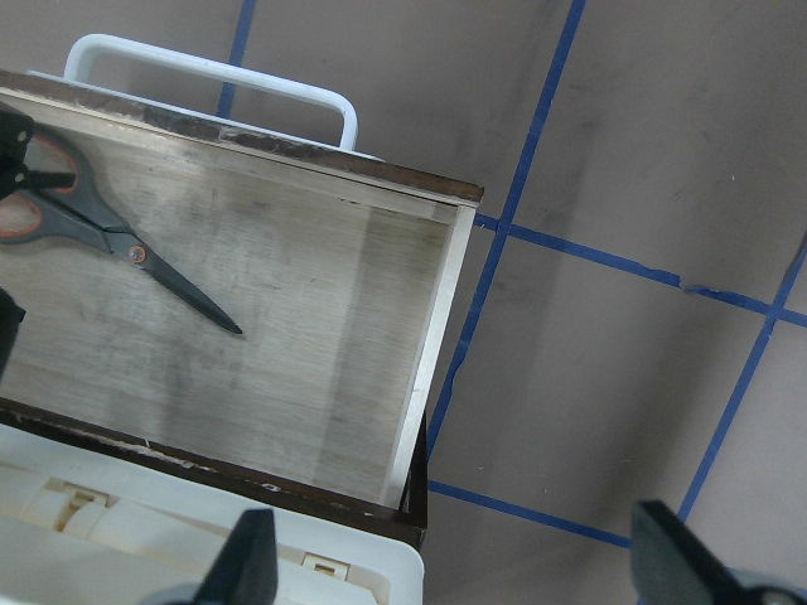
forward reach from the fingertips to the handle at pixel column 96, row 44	17.9 cm
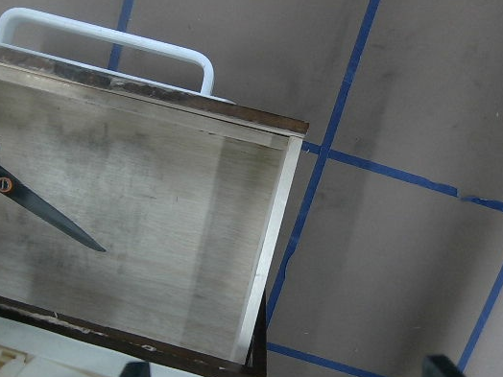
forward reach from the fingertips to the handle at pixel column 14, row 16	18.3 cm
